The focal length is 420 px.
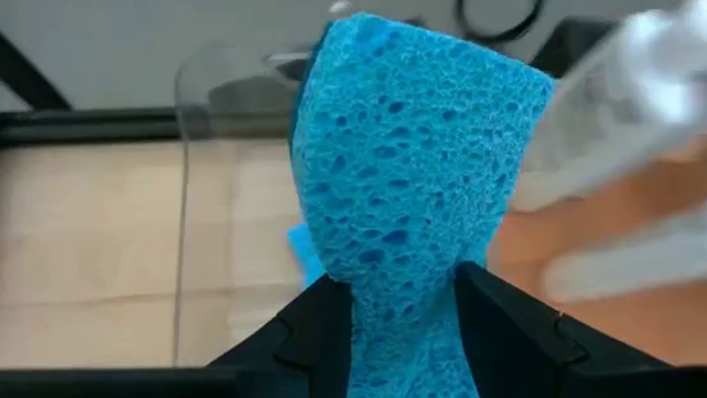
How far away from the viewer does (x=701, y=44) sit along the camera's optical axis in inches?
6.75

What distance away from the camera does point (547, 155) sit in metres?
0.270

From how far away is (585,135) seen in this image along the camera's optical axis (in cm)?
23.4

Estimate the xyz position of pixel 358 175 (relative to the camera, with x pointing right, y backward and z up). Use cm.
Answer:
(0.1, -8.9, 0.5)

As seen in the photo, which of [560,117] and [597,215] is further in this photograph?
[597,215]

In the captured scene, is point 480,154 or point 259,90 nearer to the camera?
point 480,154

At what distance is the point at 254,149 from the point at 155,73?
0.126 m

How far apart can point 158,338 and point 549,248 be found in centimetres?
29.6

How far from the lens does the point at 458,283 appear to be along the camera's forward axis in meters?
0.101

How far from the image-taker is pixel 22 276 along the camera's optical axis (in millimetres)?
279

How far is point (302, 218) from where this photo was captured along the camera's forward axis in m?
0.315

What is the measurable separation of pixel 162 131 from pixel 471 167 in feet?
0.937

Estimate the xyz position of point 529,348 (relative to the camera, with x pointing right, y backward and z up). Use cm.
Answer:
(2.8, -6.6, -2.4)

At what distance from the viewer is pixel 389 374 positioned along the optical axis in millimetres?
101

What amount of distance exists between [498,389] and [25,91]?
362mm

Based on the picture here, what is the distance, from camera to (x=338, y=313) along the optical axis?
78 mm

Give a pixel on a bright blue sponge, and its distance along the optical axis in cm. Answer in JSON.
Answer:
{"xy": [411, 161], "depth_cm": 9.1}

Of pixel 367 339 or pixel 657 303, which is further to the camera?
pixel 657 303
